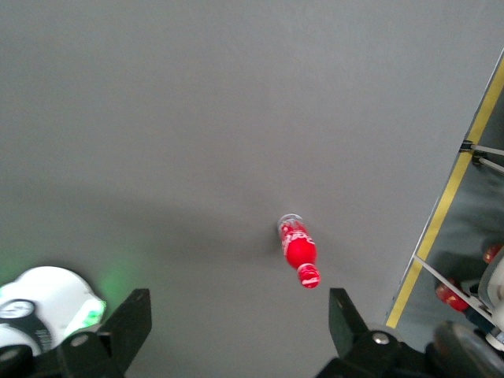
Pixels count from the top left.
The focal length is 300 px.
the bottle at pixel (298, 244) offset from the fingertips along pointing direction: 30 cm
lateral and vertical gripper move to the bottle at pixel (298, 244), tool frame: Right 7 cm, then down 7 cm
